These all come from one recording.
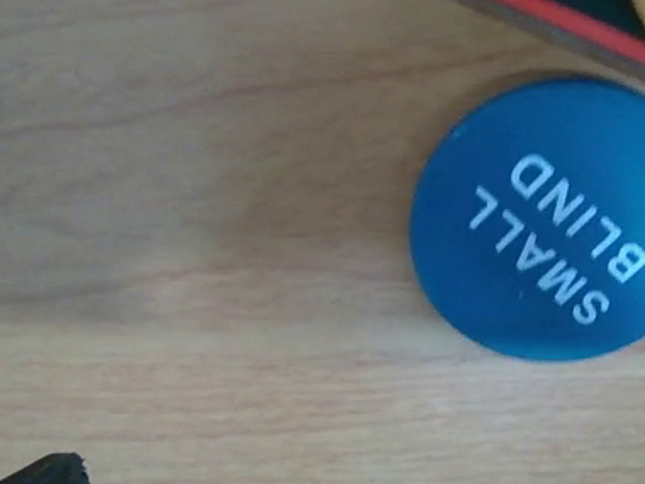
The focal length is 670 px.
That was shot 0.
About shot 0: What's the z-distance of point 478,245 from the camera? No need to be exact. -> Approx. 10 cm.
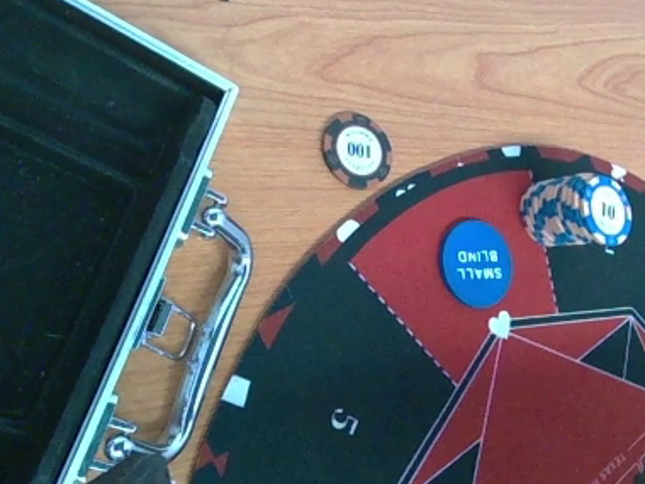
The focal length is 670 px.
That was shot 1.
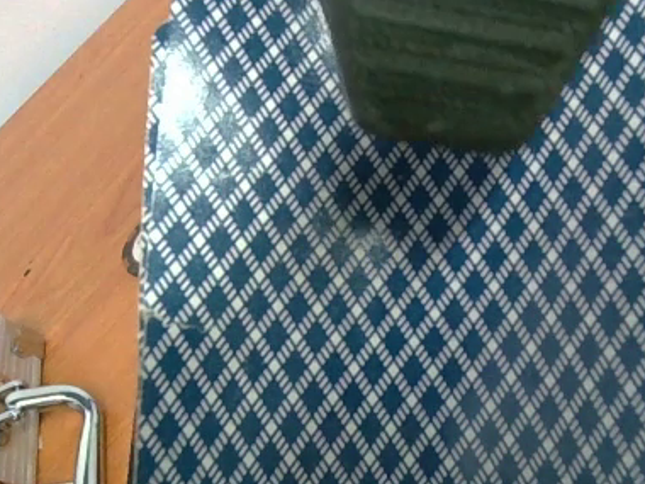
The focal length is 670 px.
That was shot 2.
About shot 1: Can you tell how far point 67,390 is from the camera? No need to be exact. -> Approx. 24 cm.
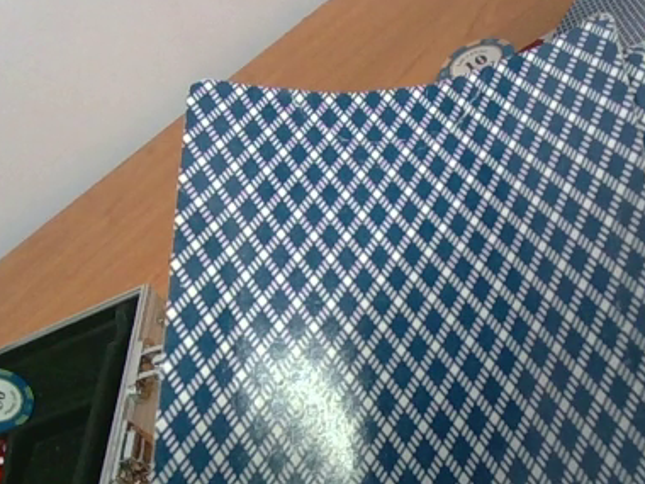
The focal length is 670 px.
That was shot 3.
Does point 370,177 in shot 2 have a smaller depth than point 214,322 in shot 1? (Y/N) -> Y.
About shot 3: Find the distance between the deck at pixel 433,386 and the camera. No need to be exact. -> Approx. 7 cm.
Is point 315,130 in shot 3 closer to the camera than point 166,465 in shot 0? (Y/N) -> Y.
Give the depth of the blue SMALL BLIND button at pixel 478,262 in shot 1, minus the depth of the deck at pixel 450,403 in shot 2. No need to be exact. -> 30 cm.
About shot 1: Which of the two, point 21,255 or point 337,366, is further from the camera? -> Point 337,366.
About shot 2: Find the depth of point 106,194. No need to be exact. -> Approx. 40 cm.
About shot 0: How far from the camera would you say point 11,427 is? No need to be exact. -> Approx. 14 cm.
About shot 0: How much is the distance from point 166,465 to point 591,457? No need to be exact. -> Approx. 9 cm.
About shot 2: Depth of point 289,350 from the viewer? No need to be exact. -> Approx. 6 cm.
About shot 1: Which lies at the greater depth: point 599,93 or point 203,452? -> Point 599,93.
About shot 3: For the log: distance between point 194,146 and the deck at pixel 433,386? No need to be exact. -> Approx. 4 cm.
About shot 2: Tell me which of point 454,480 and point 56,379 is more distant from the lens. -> Point 56,379.
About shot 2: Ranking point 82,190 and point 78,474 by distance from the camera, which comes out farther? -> Point 82,190.
